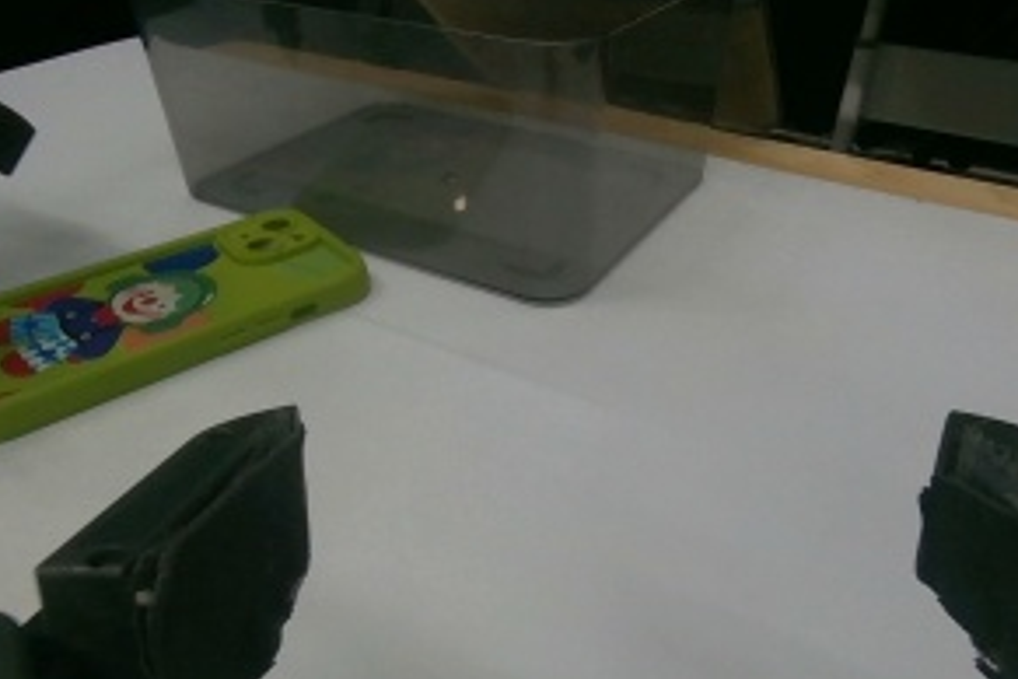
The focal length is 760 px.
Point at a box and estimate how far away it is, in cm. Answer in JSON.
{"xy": [474, 120], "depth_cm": 26.7}
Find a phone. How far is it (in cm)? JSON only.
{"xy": [50, 348], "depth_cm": 26.0}
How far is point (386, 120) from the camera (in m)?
0.29
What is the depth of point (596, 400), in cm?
25.7
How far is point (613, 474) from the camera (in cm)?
23.1
